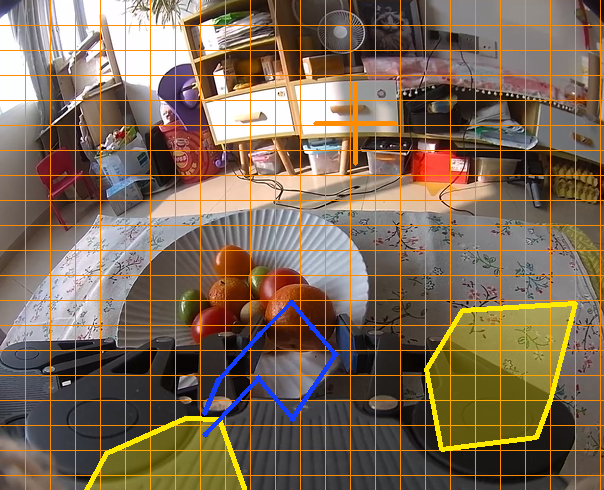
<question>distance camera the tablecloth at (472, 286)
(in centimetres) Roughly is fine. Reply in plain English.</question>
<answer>The camera is 21 cm from the tablecloth at (472, 286).</answer>
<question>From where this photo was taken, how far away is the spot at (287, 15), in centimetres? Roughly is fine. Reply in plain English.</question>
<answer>Roughly 76 cm from the viewpoint.</answer>
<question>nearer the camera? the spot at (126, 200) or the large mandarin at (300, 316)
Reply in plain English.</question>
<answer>It looks like the large mandarin at (300, 316) is nearer.</answer>
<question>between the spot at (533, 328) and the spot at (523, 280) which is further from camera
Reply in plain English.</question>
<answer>The spot at (523, 280) is the more distant one.</answer>
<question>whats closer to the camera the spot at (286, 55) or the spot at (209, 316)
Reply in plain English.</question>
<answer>The spot at (209, 316), by the look of it.</answer>
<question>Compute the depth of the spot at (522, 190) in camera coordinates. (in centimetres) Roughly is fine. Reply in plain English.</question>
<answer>About 82 cm.</answer>
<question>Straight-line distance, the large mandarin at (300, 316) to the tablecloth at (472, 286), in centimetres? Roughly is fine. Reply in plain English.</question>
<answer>My estimate is 17 cm.</answer>
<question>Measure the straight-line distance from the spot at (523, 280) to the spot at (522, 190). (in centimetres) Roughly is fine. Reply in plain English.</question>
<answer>I get 96 cm.</answer>
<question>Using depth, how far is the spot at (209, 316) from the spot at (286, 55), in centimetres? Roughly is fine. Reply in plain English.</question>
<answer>Around 96 cm.</answer>
